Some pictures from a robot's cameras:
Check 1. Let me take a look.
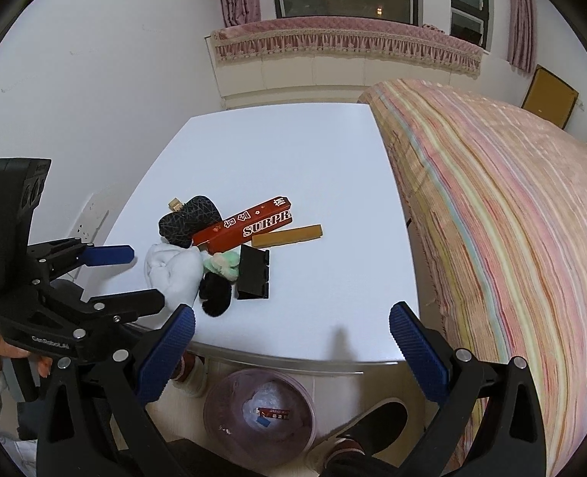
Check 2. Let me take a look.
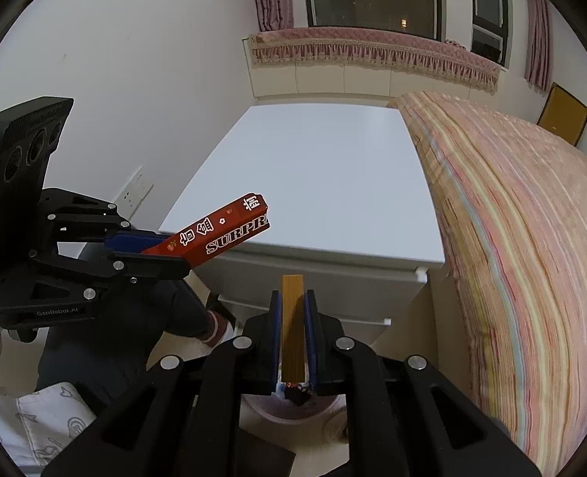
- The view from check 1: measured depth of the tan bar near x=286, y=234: 8 inches
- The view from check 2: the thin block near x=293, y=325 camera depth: 4 inches
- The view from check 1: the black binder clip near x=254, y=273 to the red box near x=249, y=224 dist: 2 inches
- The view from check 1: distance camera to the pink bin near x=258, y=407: 19 inches
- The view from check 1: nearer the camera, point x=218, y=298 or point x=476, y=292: point x=218, y=298
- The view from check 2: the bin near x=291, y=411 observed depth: 18 inches
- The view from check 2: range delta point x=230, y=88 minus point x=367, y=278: 35 inches
